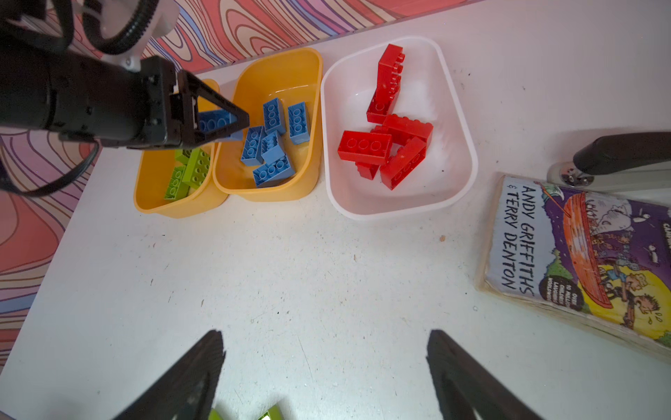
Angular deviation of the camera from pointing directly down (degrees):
26
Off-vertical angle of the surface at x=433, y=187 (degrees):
88
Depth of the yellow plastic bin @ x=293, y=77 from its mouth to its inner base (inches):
2.4
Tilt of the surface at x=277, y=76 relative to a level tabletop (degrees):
79
